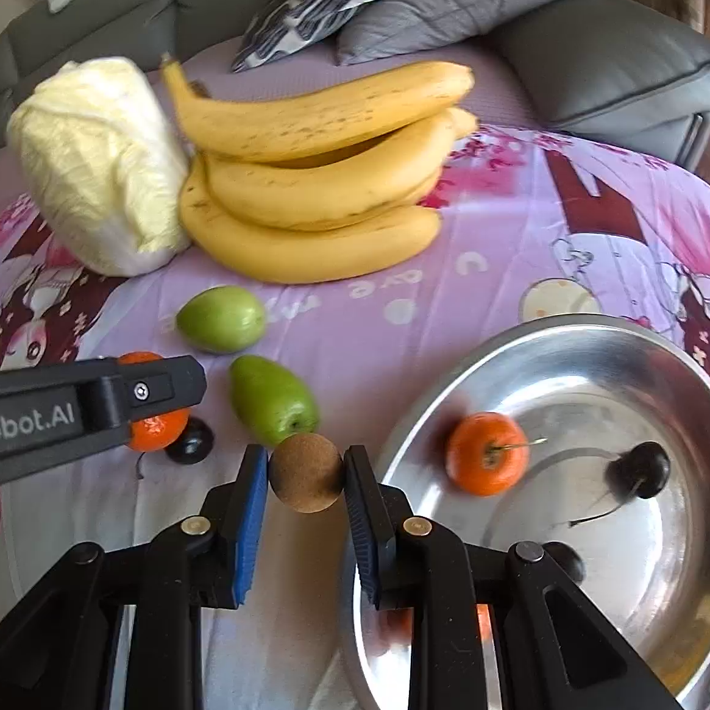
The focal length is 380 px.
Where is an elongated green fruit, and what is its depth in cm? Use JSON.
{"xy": [272, 399], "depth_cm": 17.0}
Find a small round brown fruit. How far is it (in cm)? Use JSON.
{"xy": [305, 473], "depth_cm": 11.2}
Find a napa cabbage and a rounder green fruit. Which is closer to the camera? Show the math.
Napa cabbage: pixel (99, 170), depth ≈ 16.5 cm
Rounder green fruit: pixel (221, 319), depth ≈ 20.1 cm
Compare the depths: 16.5 < 20.1
Answer: napa cabbage
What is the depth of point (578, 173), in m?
0.229
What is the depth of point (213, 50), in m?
0.597
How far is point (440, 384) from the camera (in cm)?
15.4
